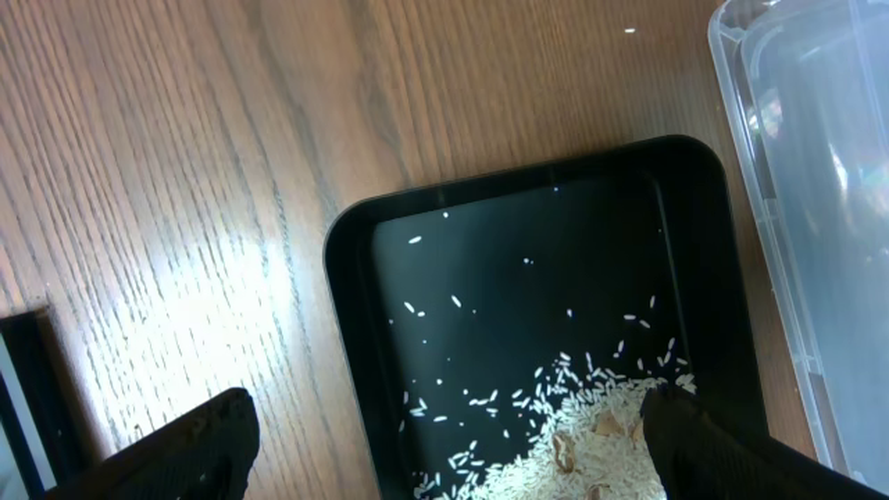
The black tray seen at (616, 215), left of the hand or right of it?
right

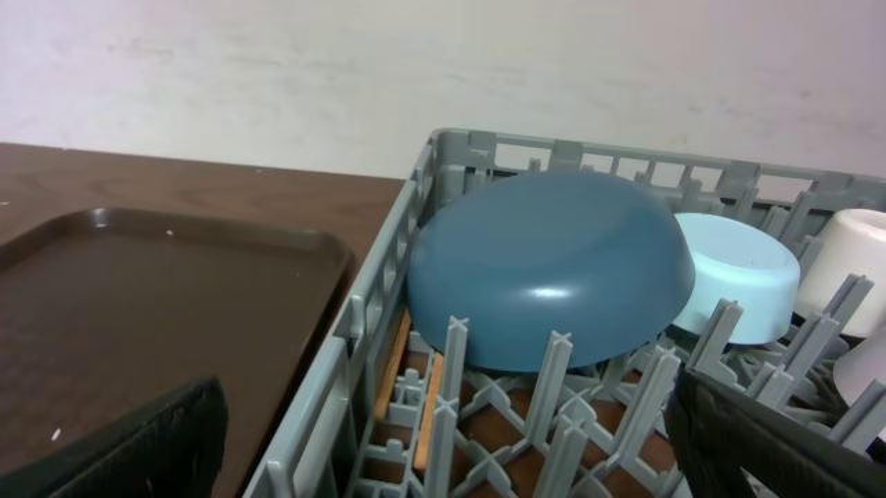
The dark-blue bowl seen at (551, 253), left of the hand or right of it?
right

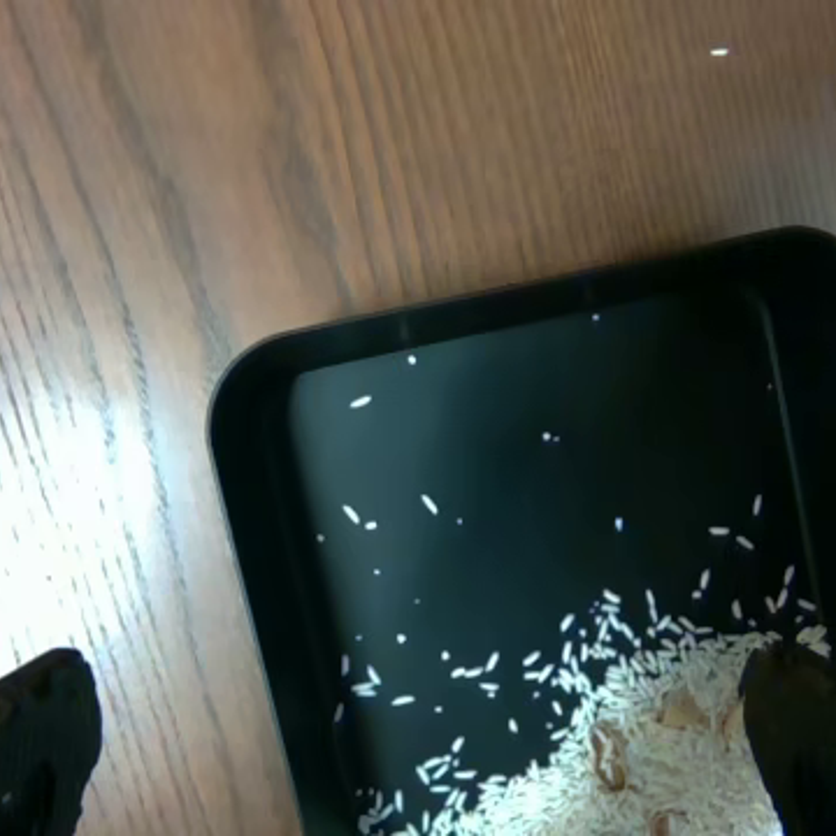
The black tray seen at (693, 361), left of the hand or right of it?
right

